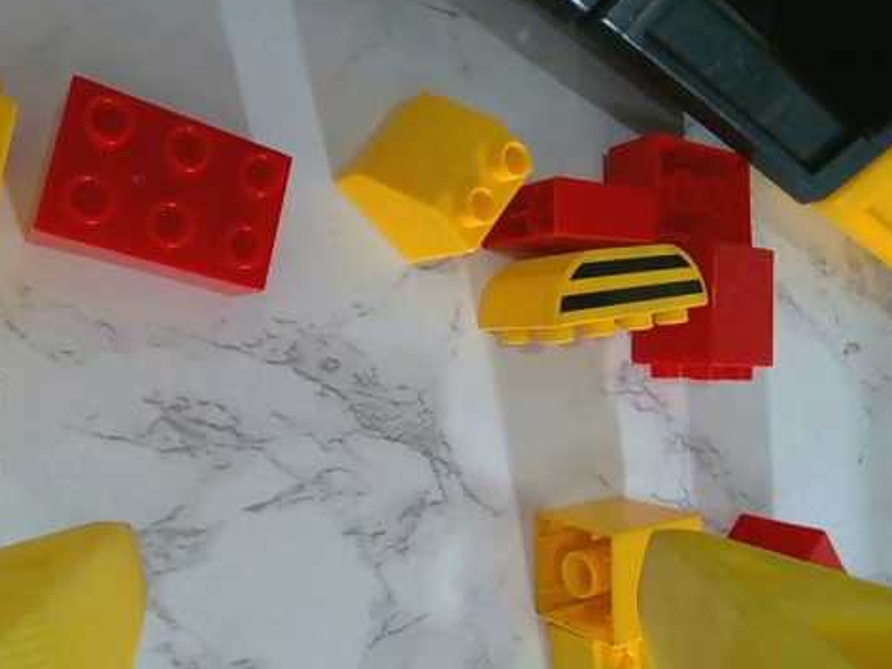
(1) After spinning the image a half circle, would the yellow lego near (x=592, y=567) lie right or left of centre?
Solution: left
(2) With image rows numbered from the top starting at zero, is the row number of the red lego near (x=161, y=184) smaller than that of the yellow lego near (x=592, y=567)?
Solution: yes
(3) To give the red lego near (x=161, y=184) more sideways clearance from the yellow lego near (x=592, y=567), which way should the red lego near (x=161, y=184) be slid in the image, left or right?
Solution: left
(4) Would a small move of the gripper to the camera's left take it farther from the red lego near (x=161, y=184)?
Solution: no
